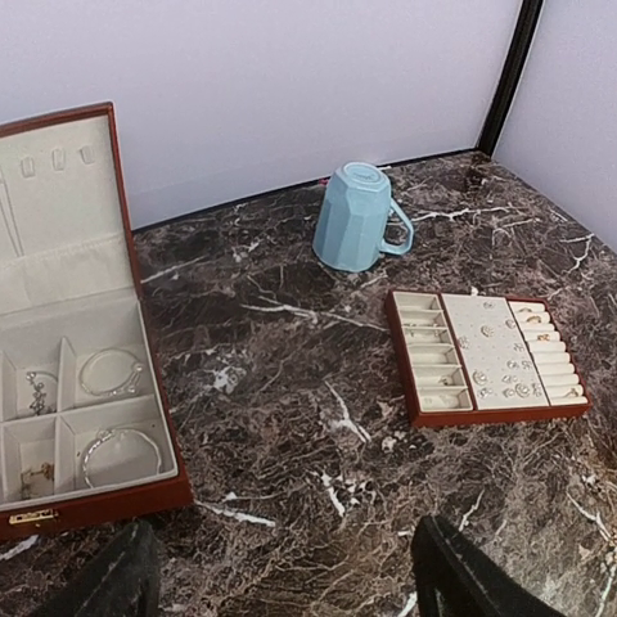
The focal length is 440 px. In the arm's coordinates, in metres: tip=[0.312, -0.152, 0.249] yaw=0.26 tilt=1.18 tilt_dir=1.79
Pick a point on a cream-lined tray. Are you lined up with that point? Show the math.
Cream-lined tray: pixel (483, 359)
Where the gripper would land if lowered straight down: (253, 616)
Offset right in the image ≈ 0.224 m
Offset up in the image ≈ 0.225 m
Image right, in the arm's axes = (cos(yaw), sin(yaw)) = (cos(0.26), sin(0.26)) = (0.966, 0.257)
Image up, in the arm's axes = (-sin(yaw), cos(yaw)) = (-0.257, 0.966)
Move = offset right × image right + offset up × image up = 0.224 × (0.966, 0.257) + 0.225 × (-0.257, 0.966) = (0.159, 0.275) m
New position = tip + move = (0.312, -0.152) + (0.159, 0.275) = (0.471, 0.123) m
Length of the move = √(0.159² + 0.275²) = 0.318 m
Lined up (within 0.02 m)? 0.318 ≥ 0.02, so no
